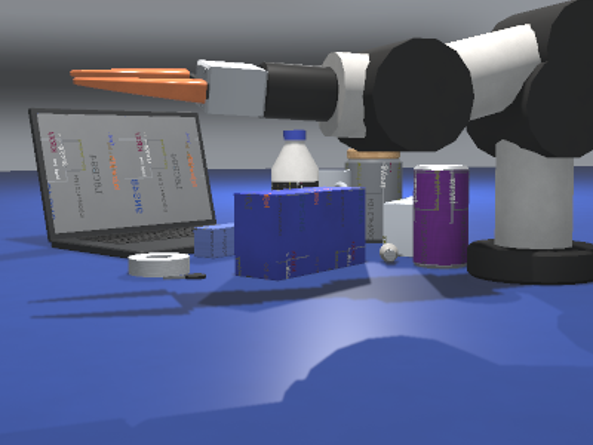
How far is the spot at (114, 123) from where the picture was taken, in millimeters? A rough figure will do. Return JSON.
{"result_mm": 1358}
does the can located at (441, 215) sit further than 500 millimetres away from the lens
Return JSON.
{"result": true}
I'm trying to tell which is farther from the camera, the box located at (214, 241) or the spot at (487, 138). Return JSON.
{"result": "box located at (214, 241)"}
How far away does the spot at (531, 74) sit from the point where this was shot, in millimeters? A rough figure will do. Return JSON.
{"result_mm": 875}
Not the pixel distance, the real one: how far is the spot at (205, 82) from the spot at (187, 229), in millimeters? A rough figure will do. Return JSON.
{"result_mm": 660}
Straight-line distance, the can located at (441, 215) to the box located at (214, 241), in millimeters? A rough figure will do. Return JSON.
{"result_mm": 301}
